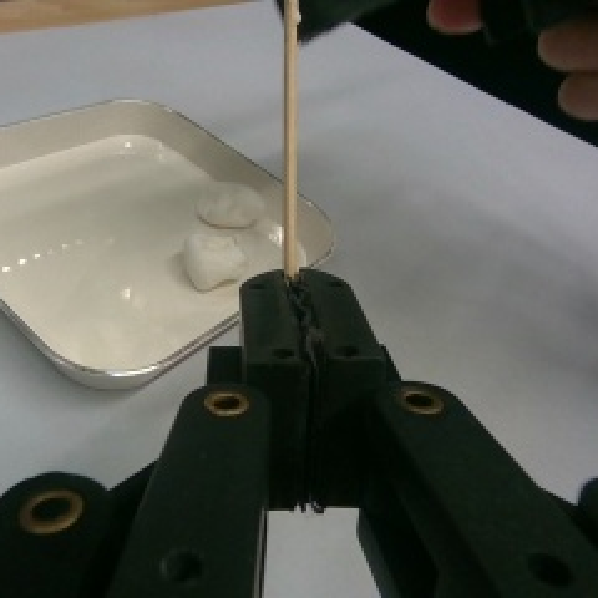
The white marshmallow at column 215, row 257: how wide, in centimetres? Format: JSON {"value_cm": 2.6}
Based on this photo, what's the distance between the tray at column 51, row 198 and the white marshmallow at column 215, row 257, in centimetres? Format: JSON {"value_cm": 8.7}
